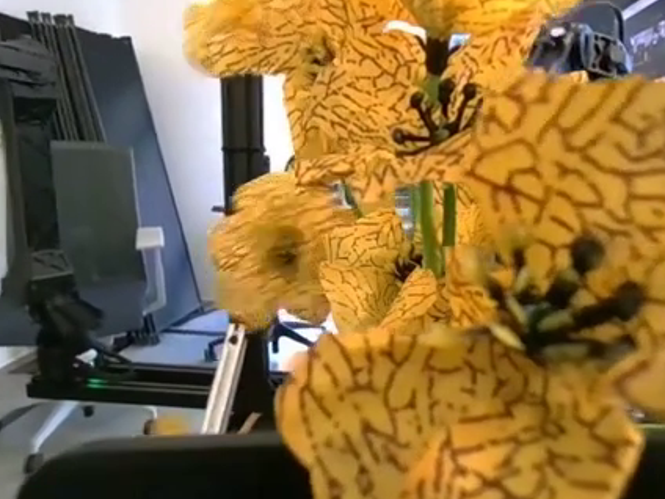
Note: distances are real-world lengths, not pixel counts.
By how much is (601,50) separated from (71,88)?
2917 millimetres

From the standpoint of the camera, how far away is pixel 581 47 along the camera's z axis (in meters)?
0.440

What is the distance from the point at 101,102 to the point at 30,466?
1.844 m

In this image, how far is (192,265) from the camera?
339.4 cm

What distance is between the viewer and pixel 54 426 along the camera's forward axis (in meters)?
2.090

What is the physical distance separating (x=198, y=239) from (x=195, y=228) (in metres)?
0.072

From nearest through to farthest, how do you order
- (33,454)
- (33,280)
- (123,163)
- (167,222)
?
1. (33,280)
2. (33,454)
3. (123,163)
4. (167,222)

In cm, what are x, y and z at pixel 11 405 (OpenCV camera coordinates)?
(-138.9, 68.1, 240.5)

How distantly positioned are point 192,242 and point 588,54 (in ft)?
10.243

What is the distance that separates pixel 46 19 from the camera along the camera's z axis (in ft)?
9.120

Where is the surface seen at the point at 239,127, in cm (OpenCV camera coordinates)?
(-9.6, -12.8, 55.0)

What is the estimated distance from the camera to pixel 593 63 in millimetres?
452

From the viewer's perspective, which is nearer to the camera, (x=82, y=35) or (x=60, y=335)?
(x=60, y=335)

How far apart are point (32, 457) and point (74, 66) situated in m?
1.905

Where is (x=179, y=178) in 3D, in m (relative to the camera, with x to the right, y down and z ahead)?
(-0.939, -0.447, 3.298)

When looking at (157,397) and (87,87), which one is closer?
(157,397)

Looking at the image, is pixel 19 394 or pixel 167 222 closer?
pixel 19 394

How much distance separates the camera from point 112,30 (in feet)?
10.498

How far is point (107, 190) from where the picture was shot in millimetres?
2313

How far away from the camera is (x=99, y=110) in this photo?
286.9cm

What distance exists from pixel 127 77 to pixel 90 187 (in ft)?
3.649

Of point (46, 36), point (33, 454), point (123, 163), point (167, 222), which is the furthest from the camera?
point (167, 222)

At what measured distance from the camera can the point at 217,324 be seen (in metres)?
3.261
